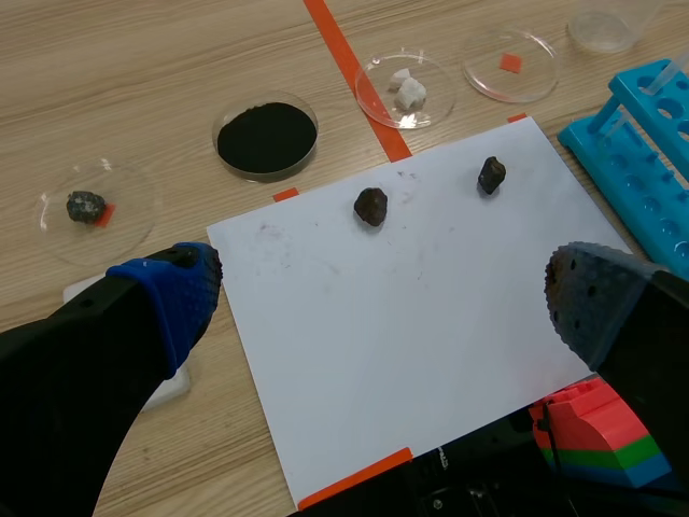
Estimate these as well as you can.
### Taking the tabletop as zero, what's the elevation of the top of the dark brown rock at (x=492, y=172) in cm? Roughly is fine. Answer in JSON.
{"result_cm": 2}

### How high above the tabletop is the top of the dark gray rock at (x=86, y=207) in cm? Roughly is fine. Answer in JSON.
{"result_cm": 2}

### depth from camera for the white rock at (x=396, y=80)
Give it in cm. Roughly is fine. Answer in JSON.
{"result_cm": 38}

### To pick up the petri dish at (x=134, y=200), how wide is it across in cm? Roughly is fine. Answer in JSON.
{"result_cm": 9}

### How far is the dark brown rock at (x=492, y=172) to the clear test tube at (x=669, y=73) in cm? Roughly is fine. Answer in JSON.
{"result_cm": 13}

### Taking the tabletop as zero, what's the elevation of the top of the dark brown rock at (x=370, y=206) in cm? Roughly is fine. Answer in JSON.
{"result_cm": 2}

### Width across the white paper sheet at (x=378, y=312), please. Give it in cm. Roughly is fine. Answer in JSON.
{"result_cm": 30}

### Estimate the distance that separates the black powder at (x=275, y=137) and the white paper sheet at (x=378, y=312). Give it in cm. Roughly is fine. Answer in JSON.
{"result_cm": 18}

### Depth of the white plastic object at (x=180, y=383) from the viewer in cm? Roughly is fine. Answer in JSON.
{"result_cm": 27}

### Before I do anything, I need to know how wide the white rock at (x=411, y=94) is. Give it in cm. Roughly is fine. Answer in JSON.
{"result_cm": 3}

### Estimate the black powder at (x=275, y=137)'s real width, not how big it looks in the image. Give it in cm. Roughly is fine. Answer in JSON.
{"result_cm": 8}

